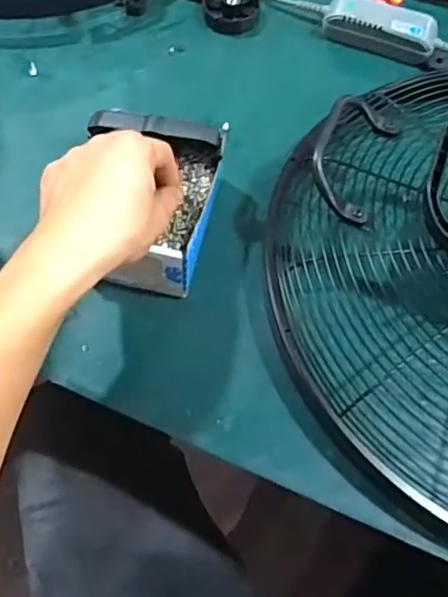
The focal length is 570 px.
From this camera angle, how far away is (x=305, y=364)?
1.544ft

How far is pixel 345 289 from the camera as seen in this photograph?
499mm

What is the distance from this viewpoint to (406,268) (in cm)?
51.2

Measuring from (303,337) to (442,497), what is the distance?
0.15 meters

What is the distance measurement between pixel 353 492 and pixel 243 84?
411mm

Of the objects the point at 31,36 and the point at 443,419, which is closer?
the point at 443,419

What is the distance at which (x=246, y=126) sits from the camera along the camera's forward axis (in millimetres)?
572

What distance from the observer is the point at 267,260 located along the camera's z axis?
0.50 m

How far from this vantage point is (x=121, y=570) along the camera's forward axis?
54.1 cm

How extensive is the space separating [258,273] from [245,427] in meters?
0.13

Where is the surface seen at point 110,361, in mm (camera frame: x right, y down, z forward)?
(-92, 49, 472)

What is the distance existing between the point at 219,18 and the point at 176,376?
1.351ft

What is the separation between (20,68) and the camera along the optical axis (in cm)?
58.6

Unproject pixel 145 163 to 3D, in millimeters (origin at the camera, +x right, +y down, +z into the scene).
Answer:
(-53, -91, 371)

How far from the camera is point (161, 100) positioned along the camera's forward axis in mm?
590

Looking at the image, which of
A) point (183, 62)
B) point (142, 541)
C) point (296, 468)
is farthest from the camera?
point (183, 62)

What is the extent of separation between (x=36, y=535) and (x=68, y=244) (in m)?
0.35

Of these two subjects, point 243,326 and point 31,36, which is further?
point 31,36

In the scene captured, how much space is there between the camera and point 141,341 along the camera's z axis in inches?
18.96

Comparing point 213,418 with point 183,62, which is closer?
point 213,418

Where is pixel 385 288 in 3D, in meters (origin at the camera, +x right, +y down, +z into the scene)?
(0.142, -0.011, 0.504)

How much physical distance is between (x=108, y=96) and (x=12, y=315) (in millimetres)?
349

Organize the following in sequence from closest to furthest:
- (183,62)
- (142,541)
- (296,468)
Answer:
1. (296,468)
2. (142,541)
3. (183,62)
